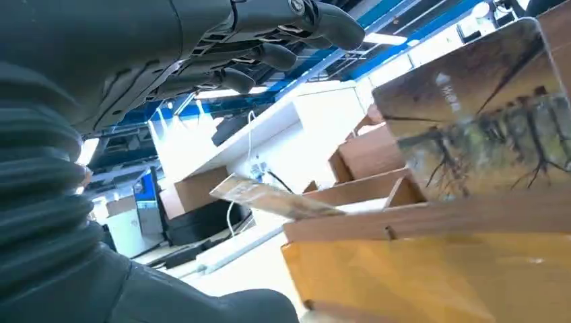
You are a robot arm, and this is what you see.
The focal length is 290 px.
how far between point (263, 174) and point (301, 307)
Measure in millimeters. around 716 millimeters
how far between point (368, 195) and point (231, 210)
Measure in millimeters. around 951 millimeters
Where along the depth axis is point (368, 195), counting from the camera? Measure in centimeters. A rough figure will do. around 18 centimeters
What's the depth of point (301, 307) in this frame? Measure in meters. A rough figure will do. around 0.22 meters
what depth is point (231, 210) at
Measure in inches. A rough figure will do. around 42 inches
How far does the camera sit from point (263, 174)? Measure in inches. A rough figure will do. around 37 inches
